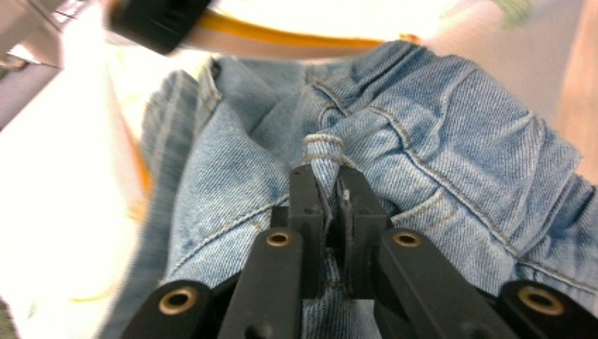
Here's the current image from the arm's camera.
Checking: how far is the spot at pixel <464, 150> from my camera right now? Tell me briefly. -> 4.6 inches, roughly.
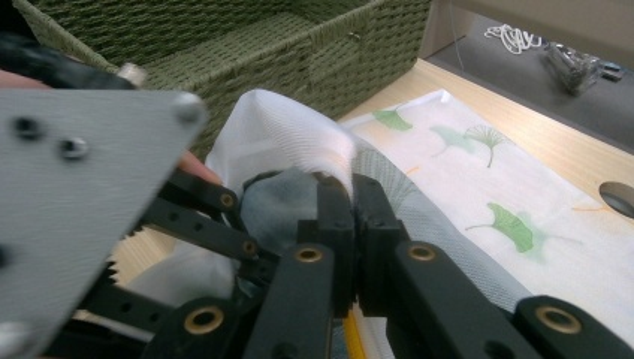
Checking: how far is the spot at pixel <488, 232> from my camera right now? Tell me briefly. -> 11.5 inches, roughly.
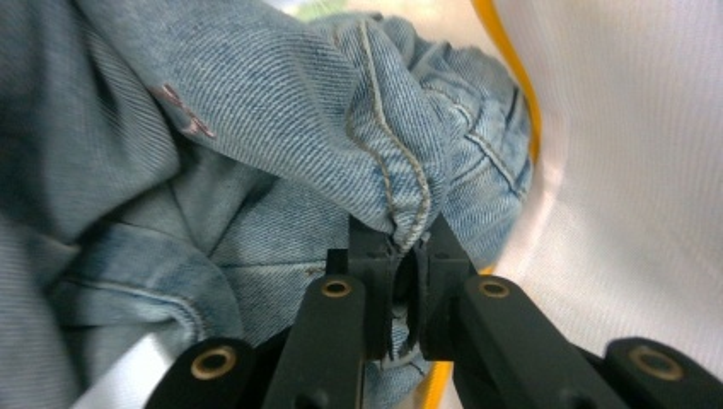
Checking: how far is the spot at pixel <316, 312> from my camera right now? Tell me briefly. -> 2.5 inches, roughly.
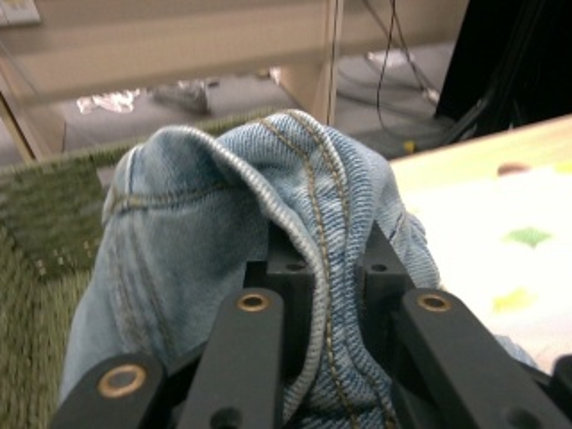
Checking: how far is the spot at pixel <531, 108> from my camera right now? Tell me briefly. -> 52.5 inches, roughly.
